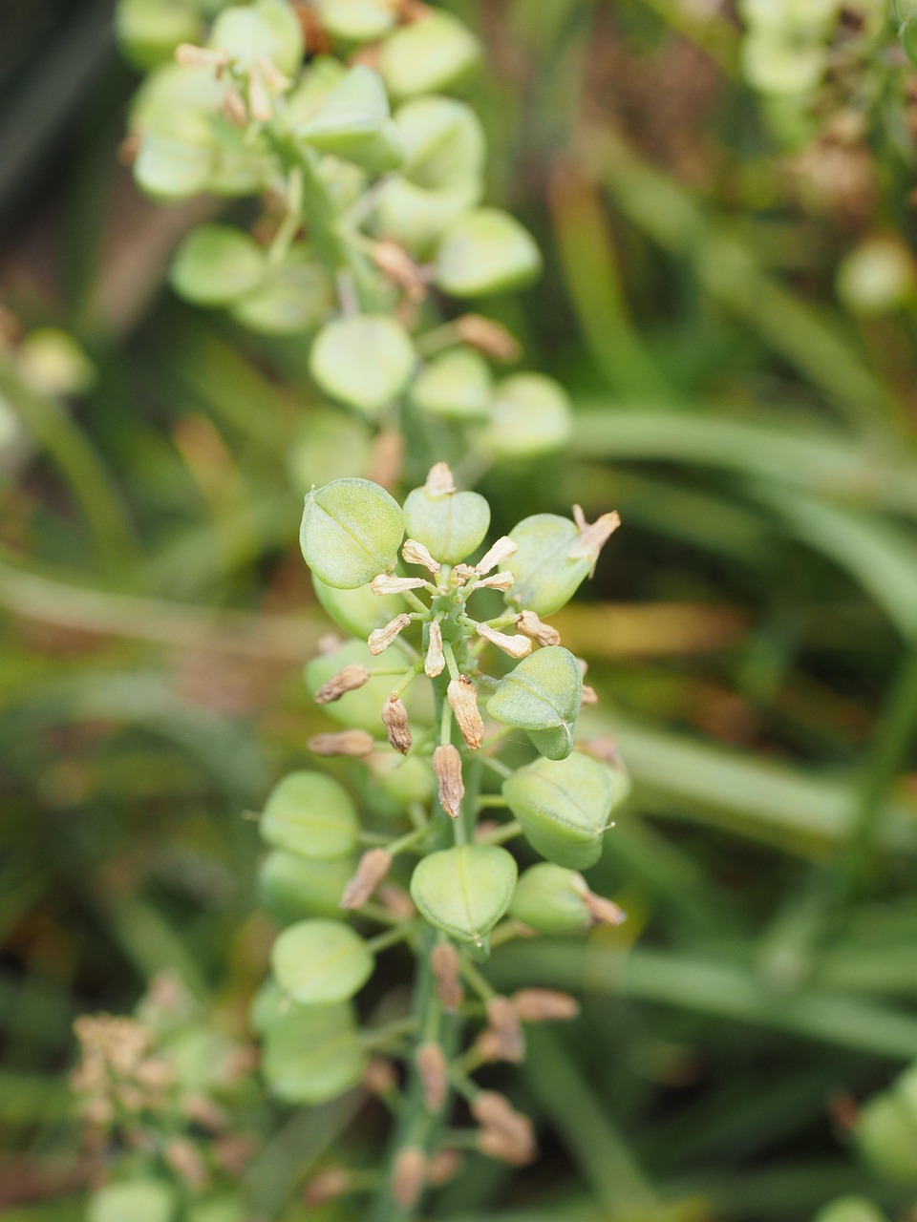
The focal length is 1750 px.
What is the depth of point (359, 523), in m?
0.160
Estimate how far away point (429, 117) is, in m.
0.217
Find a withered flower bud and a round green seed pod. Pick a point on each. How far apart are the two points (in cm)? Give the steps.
Withered flower bud: at (449, 779), depth ≈ 16.1 cm
Round green seed pod: at (564, 807), depth ≈ 16.6 cm
Offset in the image plane ≈ 1.1 cm
Depth offset = 16.6 − 16.1 = 0.5 cm
Straight-line distance = √(offset in the image plane² + depth offset²) = √(1.1² + 0.5²) = 1.2 cm
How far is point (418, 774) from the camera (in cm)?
18.8
